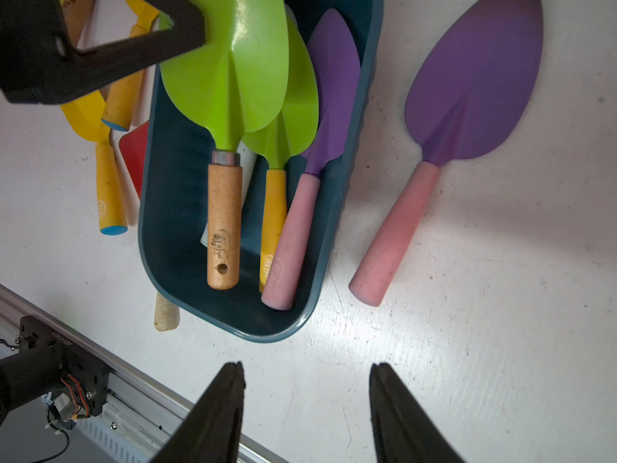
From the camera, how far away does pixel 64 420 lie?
35.6 centimetres

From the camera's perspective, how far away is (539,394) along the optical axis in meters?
0.181

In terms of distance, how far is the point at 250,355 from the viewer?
0.883 ft

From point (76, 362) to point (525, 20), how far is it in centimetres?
58.0

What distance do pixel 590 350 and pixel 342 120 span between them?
0.741ft

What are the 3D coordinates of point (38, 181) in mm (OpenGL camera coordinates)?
(-399, 69, -388)

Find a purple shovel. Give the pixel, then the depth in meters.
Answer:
(470, 92), 0.179 meters

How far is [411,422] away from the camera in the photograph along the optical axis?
0.065 metres

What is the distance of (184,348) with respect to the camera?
30.3 centimetres

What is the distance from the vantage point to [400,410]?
0.069 meters

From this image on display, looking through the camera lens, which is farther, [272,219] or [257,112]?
[272,219]

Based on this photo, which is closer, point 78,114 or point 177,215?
point 177,215

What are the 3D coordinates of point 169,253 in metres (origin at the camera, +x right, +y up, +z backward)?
(-0.126, -0.018, -0.237)

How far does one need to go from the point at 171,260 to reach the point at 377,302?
0.182m

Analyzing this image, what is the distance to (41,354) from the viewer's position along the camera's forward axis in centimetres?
36.1

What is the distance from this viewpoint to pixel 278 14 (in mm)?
153

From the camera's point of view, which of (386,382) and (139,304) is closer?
(386,382)

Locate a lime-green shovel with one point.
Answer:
(235, 71)

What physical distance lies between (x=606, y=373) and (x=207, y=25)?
32.4 centimetres
